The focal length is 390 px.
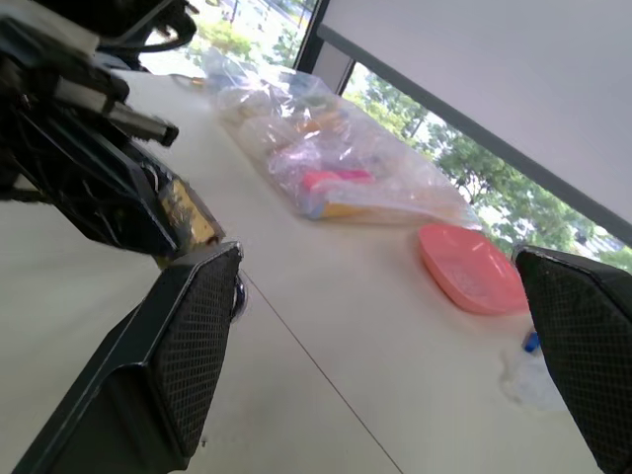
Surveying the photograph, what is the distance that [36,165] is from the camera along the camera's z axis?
0.118 m

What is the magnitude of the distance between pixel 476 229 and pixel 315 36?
57.3 cm

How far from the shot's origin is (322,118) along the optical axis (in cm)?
61.1

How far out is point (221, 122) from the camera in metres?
0.558

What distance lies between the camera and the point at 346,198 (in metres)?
0.470

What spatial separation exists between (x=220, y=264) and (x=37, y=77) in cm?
9.4

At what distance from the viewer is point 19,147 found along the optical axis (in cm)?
11.8

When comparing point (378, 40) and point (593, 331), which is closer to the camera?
point (593, 331)

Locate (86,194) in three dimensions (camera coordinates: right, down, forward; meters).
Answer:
(-0.067, -0.013, 0.114)

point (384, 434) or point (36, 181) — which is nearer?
point (36, 181)

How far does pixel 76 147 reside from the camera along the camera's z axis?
0.117 m

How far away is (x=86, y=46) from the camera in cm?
12.7

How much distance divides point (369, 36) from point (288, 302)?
0.612 metres

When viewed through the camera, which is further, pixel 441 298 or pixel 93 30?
pixel 441 298

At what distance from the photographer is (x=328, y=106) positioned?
0.643 m

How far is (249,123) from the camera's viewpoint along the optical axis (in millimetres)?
556

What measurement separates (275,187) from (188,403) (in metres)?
0.432

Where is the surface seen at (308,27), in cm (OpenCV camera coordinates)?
(-0.6, -46.9, 86.7)

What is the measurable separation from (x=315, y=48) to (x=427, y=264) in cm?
63.2

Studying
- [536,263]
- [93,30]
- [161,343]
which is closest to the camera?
[161,343]

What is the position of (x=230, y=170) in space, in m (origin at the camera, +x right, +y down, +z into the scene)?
(-0.101, -0.083, 0.490)

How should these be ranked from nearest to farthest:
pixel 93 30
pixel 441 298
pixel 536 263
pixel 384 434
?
pixel 536 263 < pixel 93 30 < pixel 384 434 < pixel 441 298

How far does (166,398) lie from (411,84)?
30.30 inches
